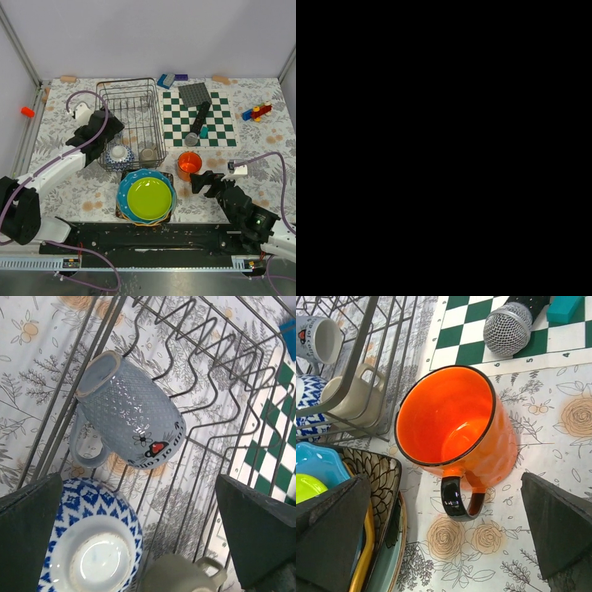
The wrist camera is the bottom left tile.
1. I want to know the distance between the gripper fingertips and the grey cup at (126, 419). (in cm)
Around 6.1 centimeters, I'd say.
